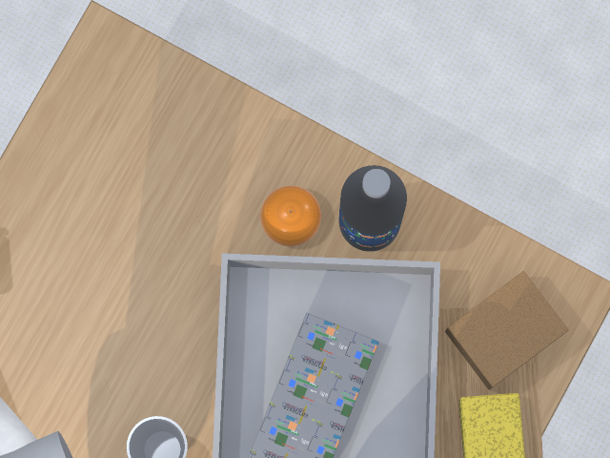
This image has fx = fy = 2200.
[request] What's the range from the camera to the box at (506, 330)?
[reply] About 2.62 metres
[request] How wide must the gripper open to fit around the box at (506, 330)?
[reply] About 0.12 metres
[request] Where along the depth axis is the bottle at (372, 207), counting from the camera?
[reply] About 2.46 metres
